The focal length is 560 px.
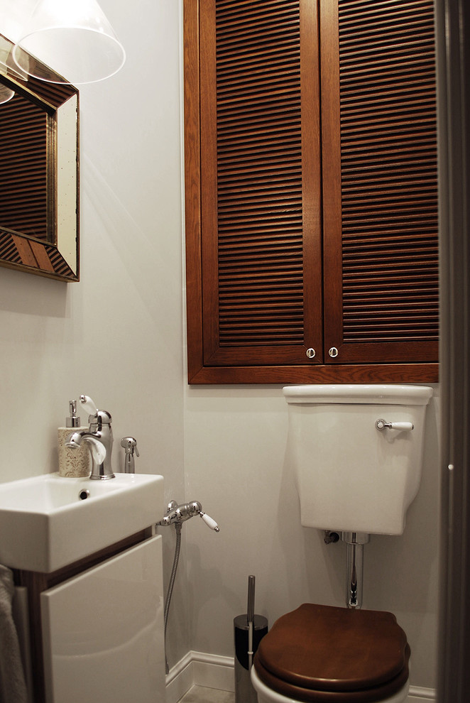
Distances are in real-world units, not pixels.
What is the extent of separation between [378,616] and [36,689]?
85 centimetres

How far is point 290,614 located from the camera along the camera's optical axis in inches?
55.9

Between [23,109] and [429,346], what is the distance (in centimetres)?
127

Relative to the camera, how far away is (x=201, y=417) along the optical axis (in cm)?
197

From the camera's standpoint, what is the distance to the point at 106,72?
1296 millimetres

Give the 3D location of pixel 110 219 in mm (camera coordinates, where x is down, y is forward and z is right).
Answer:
(-381, 1609, -358)

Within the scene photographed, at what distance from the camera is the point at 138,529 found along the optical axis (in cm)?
117

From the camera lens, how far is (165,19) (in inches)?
76.4

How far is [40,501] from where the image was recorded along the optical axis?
46.9 inches

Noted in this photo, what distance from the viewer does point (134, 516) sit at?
1157mm

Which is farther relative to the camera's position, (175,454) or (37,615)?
(175,454)

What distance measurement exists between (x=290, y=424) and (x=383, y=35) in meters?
1.26

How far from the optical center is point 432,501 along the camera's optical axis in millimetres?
1684

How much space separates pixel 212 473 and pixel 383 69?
144 cm

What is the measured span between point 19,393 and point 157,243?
81 centimetres

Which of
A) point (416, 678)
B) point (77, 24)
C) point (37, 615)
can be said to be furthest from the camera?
point (416, 678)

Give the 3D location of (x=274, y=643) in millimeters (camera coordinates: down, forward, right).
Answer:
(647, 1239, 87)

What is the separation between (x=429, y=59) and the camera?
1722 mm

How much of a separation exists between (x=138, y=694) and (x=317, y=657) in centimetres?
38

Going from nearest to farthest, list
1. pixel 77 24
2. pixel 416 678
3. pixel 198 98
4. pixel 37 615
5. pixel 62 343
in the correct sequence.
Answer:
pixel 37 615
pixel 77 24
pixel 62 343
pixel 416 678
pixel 198 98

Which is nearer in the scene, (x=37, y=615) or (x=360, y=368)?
(x=37, y=615)

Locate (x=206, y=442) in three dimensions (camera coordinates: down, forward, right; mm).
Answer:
(317, 1961, -101)

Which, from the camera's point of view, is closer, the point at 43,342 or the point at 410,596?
the point at 43,342
